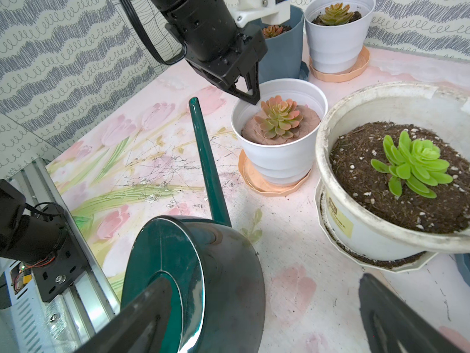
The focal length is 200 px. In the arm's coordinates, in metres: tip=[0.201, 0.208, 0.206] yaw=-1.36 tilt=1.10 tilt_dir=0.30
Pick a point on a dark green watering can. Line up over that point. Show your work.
Dark green watering can: pixel (196, 275)
Spot straight below the gripper: (288, 310)
Offset right in the image ~ -0.060 m
Offset up in the image ~ 0.014 m
Image right, in the arm's axes = (cos(yaw), sin(yaw)) = (cos(-1.36), sin(-1.36)) = (0.209, -0.978)
Image up, in the arm's axes = (-sin(yaw), cos(yaw)) = (0.978, 0.209)
Move = offset right * image right + offset up * image up = -0.060 * (0.209, -0.978) + 0.014 * (0.978, 0.209) = (0.001, 0.062) m
Goal = tip + move = (0.201, 0.208) + (0.001, 0.062) = (0.202, 0.270) m
Length of the move = sqrt(0.001**2 + 0.062**2) = 0.062 m
Lined up before the move (within 0.02 m)? 0.062 >= 0.02, so no
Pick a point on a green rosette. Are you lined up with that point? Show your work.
Green rosette: pixel (409, 171)
Spot straight below the gripper: (288, 310)
Offset right in the image ~ 0.125 m
Offset up in the image ~ 0.094 m
Image right, in the arm's axes = (cos(yaw), sin(yaw)) = (cos(-1.36), sin(-1.36)) = (0.209, -0.978)
Image up, in the arm's axes = (-sin(yaw), cos(yaw)) = (0.978, 0.209)
Move = offset right * image right + offset up * image up = 0.125 * (0.209, -0.978) + 0.094 * (0.978, 0.209) = (0.118, -0.103) m
Goal = tip + move = (0.201, 0.208) + (0.118, -0.103) = (0.319, 0.105) m
Length of the move = sqrt(0.118**2 + (-0.103)**2) = 0.157 m
Lined up (within 0.02 m)? 0.157 >= 0.02, so no
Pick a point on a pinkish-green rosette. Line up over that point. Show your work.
Pinkish-green rosette: pixel (278, 117)
Spot straight below the gripper: (288, 310)
Offset right in the image ~ 0.007 m (measured in the arm's xy plane; from this camera angle, the point appears left of the landing spot)
Offset up in the image ~ 0.202 m
Image right, in the arm's axes = (cos(yaw), sin(yaw)) = (cos(-1.36), sin(-1.36)) = (0.209, -0.978)
Image up, in the arm's axes = (-sin(yaw), cos(yaw)) = (0.978, 0.209)
Move = offset right * image right + offset up * image up = 0.007 * (0.209, -0.978) + 0.202 * (0.978, 0.209) = (0.199, 0.035) m
Goal = tip + move = (0.201, 0.208) + (0.199, 0.035) = (0.400, 0.243) m
Length of the move = sqrt(0.199**2 + 0.035**2) = 0.202 m
Lined up before the move (within 0.02 m)? 0.202 >= 0.02, so no
